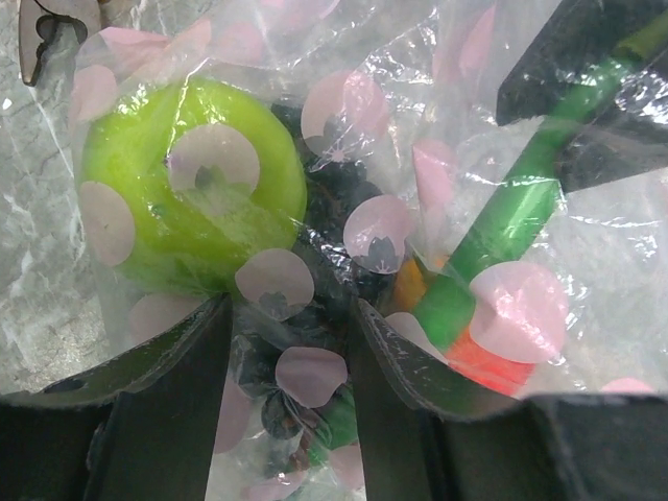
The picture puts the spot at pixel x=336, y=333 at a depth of 6.0in.
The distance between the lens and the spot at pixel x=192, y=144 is 5.0in.
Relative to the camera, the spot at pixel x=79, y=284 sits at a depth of 7.1in.
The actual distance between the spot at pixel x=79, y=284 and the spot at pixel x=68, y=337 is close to 0.9in.
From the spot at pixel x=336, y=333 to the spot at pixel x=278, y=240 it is 1.5in.
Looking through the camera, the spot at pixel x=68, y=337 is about 7.0in away.
